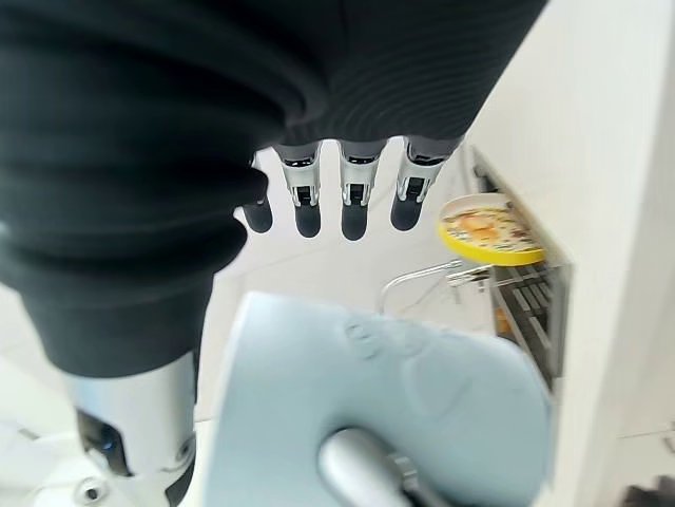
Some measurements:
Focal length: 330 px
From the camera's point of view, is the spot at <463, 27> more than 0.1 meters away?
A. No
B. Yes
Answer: A
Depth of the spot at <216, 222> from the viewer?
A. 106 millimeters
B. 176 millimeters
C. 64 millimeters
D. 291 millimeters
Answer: C
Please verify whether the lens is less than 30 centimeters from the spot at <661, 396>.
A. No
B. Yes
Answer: A
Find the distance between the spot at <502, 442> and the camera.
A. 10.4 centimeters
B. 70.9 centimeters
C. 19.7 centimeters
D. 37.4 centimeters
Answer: A
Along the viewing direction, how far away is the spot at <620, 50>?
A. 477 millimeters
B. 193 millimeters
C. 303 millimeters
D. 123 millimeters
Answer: B
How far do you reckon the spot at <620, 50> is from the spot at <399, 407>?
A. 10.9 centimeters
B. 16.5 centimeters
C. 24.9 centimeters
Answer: C
